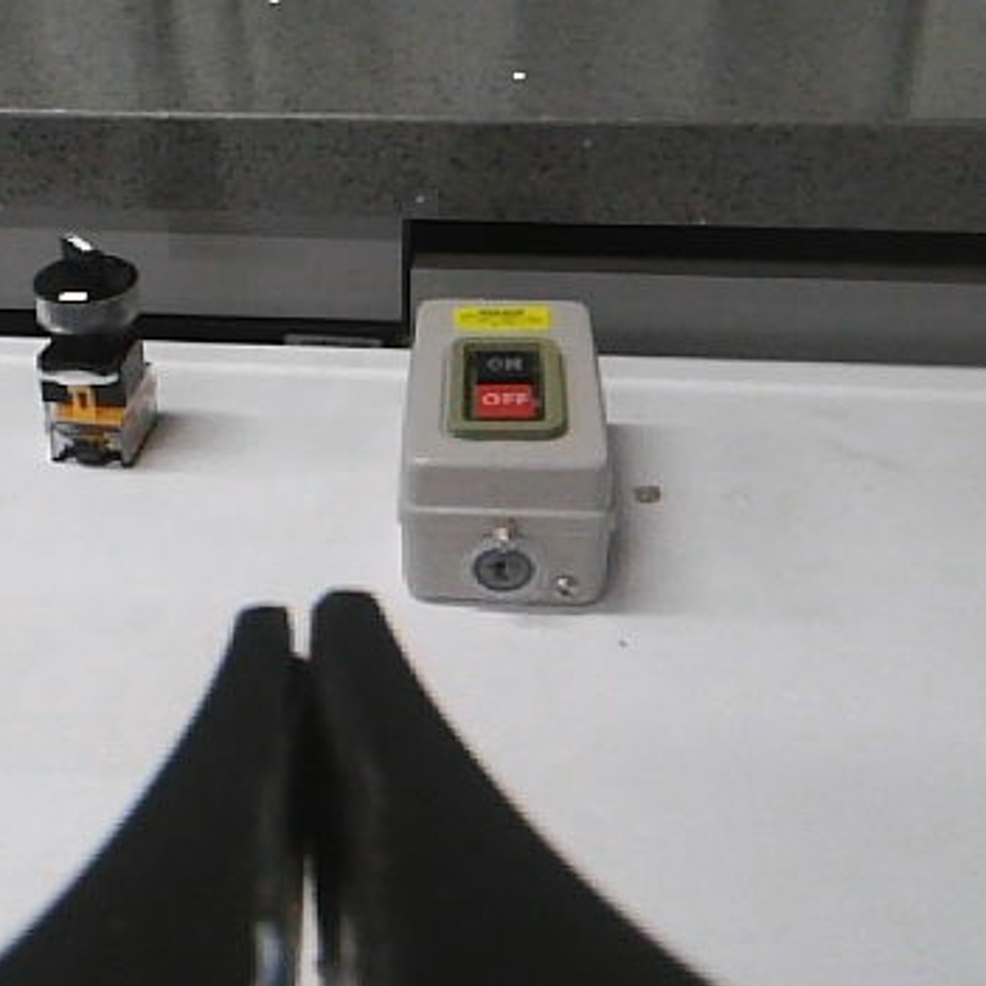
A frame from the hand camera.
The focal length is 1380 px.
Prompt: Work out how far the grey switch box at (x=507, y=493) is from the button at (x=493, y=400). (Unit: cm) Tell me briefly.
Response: ~3.2cm

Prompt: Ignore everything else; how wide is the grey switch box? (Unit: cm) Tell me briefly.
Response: About 5.5cm.

